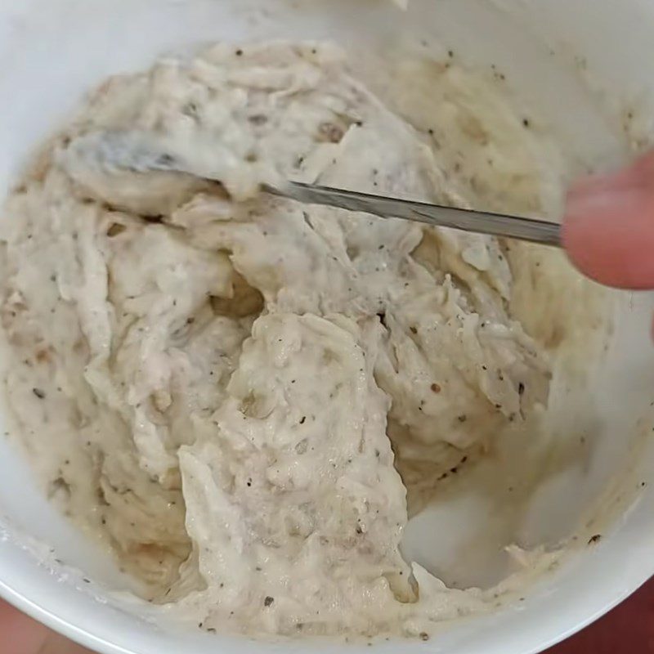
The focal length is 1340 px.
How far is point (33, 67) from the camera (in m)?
0.317
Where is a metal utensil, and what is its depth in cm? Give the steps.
Pixel: (351, 200)
Endpoints: (69, 147), (559, 237)
Span in the image = √((559 - 69)² + (237 - 147)²) = 498 px
Real span ≈ 11.5 cm
Depth = focal length · real span / span in the image = 1340 · 11.5 / 498 = 30.9 cm
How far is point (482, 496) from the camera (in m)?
0.320
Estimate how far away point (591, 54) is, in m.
0.303
